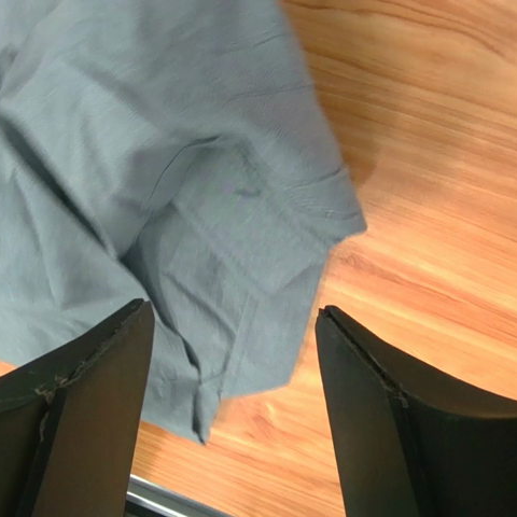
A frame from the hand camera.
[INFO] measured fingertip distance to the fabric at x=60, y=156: 15.1 cm
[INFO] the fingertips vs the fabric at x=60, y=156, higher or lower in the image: lower
